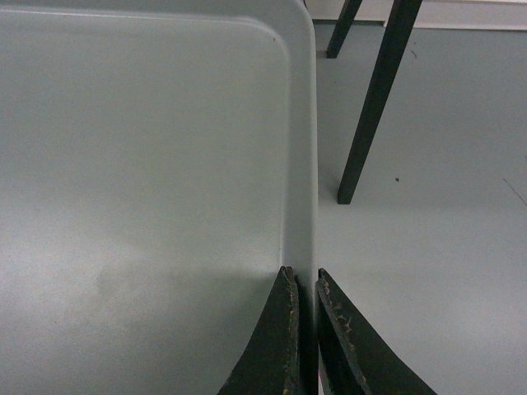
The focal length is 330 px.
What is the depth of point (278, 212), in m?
0.115
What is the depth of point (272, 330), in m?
0.071
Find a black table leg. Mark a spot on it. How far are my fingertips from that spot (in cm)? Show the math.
Where the fingertips would meet: pixel (298, 278), depth ≈ 10.1 cm
Black table leg: pixel (403, 14), depth ≈ 54.2 cm
Forward = object depth - fingertip depth = 54.2 - 10.1 = 44.1 cm
Right of the fingertips ≈ 21.3 cm
Down from the fingertips ≈ -33.4 cm
Straight-line distance = sqrt(forward^2 + right^2 + down^2) = sqrt(44.1^2 + 21.3^2 + (-33.4)^2) = 59.3 cm
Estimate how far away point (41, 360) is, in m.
0.096
